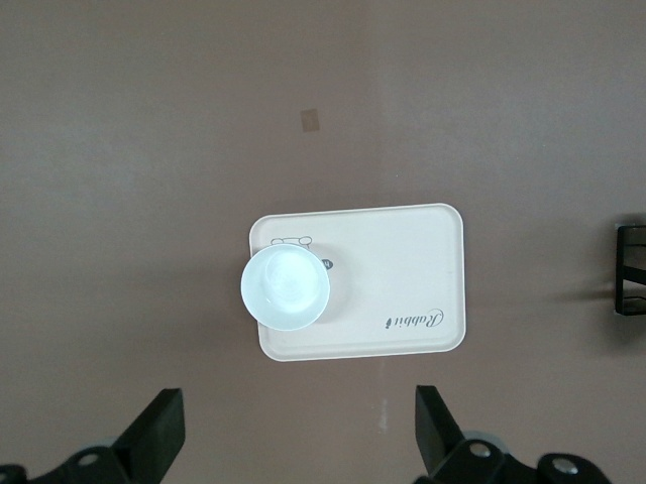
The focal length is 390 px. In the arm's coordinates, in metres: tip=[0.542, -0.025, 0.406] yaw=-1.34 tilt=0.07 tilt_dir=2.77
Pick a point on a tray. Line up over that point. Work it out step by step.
Tray: at (394, 259)
Where the gripper would land: (330, 247)
Gap right in the image ≈ 0.092 m
Gap up in the image ≈ -0.019 m
Image right, in the arm's axes = (cos(yaw), sin(yaw)) = (cos(-1.34), sin(-1.34)) = (0.229, -0.973)
Image up, in the arm's axes = (-sin(yaw), cos(yaw)) = (0.973, 0.229)
Move = gap right * image right + gap up * image up = 0.092 * (0.229, -0.973) + (-0.019) * (0.973, 0.229) = (0.003, -0.094) m
New position = tip + move = (0.542, -0.025) + (0.003, -0.094) = (0.545, -0.119) m
Distance to move = sqrt(0.003^2 + (-0.094)^2) = 0.094 m
Lined up before moving (within 0.02 m)? 0.094 >= 0.02, so no
